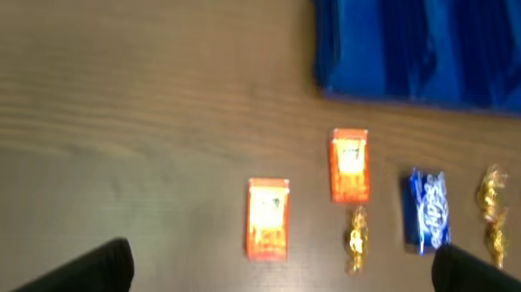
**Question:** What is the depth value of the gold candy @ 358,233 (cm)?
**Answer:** 30.9 cm

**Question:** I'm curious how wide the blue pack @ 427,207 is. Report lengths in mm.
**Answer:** 43 mm

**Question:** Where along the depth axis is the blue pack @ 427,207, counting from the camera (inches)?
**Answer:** 12.2 in

